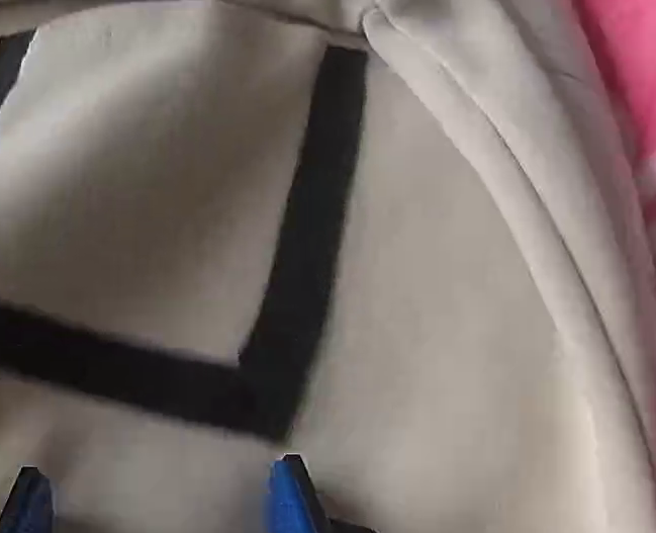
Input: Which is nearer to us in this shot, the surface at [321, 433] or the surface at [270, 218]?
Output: The surface at [321, 433]
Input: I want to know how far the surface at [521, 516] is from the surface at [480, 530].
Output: About 9 millimetres
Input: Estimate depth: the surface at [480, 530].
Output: About 115 millimetres
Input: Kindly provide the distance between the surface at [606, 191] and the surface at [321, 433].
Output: About 109 millimetres
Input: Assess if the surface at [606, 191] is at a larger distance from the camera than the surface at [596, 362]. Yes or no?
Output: Yes
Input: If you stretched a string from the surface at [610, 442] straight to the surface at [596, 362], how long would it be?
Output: About 18 millimetres
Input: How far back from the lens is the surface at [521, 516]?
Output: About 117 millimetres
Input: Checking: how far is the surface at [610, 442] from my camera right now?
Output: About 118 millimetres
